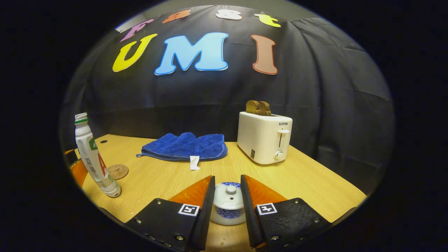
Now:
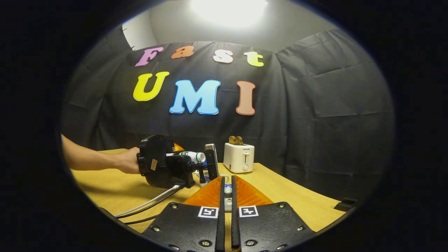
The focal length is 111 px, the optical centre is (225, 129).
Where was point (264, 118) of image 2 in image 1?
[289, 81]
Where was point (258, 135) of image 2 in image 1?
[282, 102]
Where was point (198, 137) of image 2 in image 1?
[197, 105]
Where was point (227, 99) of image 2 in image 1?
[239, 52]
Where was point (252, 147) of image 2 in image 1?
[290, 120]
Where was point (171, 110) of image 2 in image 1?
[157, 71]
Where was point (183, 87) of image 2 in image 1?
[174, 43]
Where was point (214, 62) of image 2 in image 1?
[217, 19]
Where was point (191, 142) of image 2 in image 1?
[187, 114]
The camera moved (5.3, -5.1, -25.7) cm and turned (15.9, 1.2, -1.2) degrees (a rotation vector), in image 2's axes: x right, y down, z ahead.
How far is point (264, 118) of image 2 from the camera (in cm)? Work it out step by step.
Match in image 1: (289, 81)
Lens distortion: too large to triangulate
Depth ≈ 81.9 cm
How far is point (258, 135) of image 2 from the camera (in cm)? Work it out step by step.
Match in image 1: (282, 102)
Lens distortion: too large to triangulate
Depth ≈ 81.0 cm
